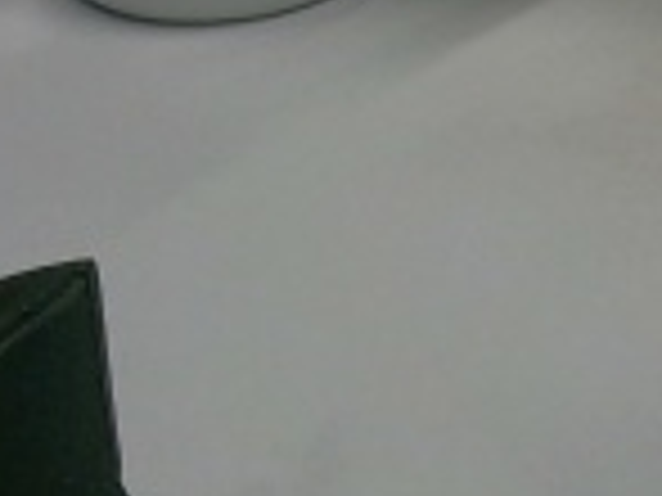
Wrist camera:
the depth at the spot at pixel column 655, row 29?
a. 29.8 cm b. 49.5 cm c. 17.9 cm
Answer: a
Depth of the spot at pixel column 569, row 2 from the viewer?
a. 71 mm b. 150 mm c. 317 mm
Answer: c
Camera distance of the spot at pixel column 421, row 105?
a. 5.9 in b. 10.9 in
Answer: b
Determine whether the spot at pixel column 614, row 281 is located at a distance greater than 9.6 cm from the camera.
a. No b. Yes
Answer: b
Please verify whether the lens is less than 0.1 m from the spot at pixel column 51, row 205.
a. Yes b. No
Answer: b
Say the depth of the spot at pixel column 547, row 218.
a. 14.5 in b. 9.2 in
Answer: b
